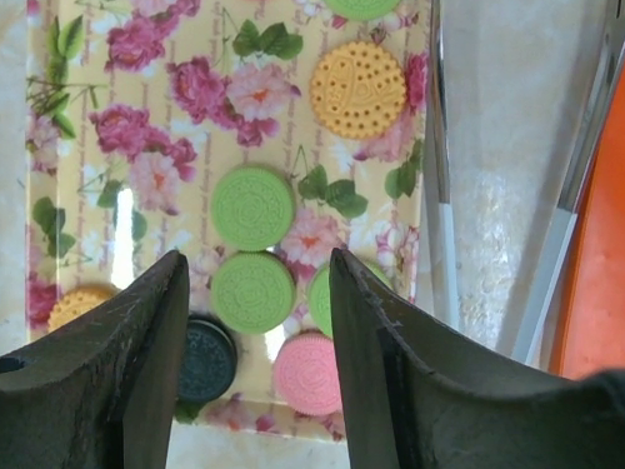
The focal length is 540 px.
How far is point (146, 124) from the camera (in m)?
0.300
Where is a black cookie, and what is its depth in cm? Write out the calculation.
Position in the image: (205, 377)
Edge pixels: (203, 401), (215, 322)
Size in pixels = √((215 - 203)² + (401 - 322)²) = 80 px
Physical size ≈ 4.4 cm
Depth = focal length × physical size / size in pixels = 540 × 4.4 / 80 = 29.7 cm
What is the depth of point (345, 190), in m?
0.286
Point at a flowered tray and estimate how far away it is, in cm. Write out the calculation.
Position in the image: (173, 64)
Edge pixels: (29, 153), (420, 162)
Size in pixels = √((420 - 29)² + (162 - 153)²) = 391 px
Physical size ≈ 21.5 cm
Depth = focal length × physical size / size in pixels = 540 × 21.5 / 391 = 29.7 cm
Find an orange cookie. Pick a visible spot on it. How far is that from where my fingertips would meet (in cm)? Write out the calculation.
Where the fingertips would meet: at (259, 262), depth ≈ 14.9 cm
Orange cookie: at (360, 80), depth ≈ 27.0 cm
Ahead = object depth - fingertip depth = 27.0 - 14.9 = 12.1 cm
Right of the fingertips ≈ 4.7 cm
Down from the fingertips ≈ -7.4 cm
Straight-line distance = √(ahead² + right² + down²) = √(12.1² + 4.7² + (-7.4)²) = 14.9 cm
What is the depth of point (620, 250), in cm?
26.4
